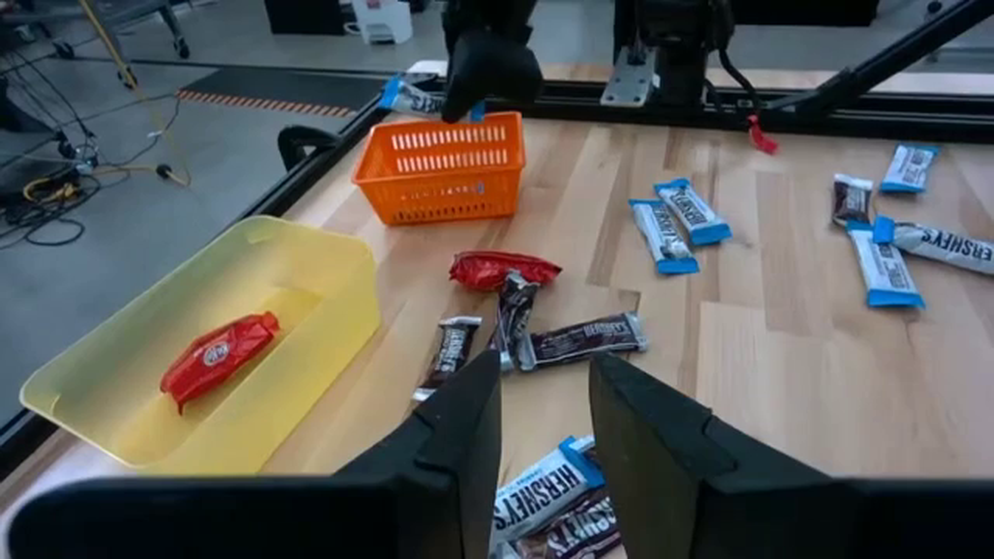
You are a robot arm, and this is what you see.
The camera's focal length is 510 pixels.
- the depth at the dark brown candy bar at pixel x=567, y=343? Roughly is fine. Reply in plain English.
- The distance from the camera to the dark brown candy bar at pixel x=567, y=343 is 34 cm.
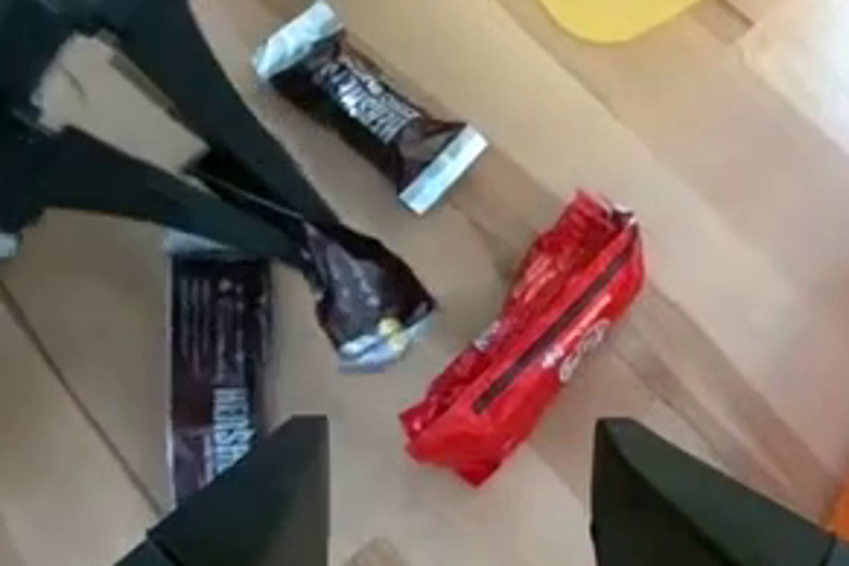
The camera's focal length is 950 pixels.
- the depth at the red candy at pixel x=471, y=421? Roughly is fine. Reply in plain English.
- The distance from the camera to the red candy at pixel x=471, y=421 is 23 cm.
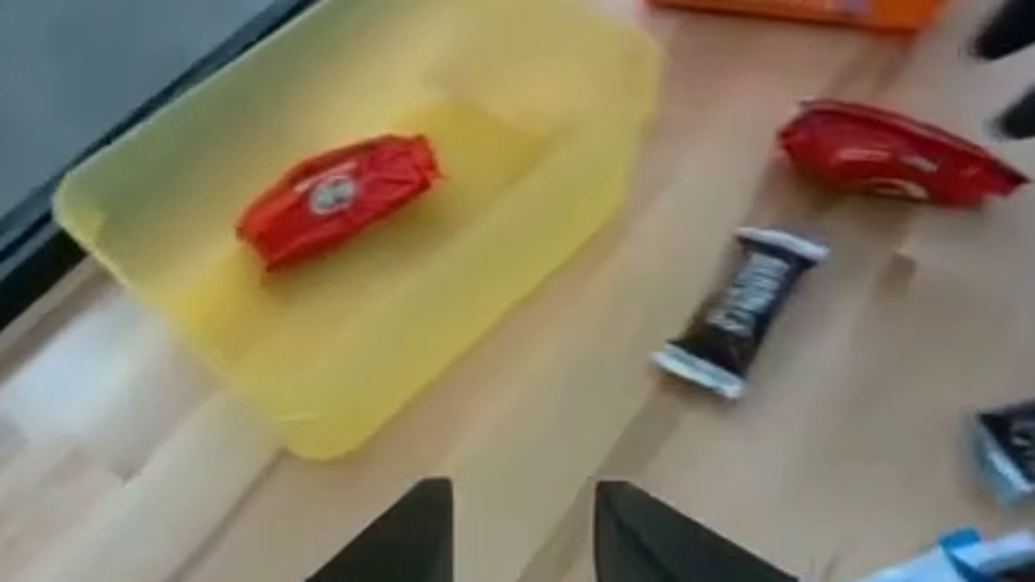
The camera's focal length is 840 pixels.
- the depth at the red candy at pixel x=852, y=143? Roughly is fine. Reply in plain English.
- The distance from the camera to the red candy at pixel x=852, y=143 is 31 cm.
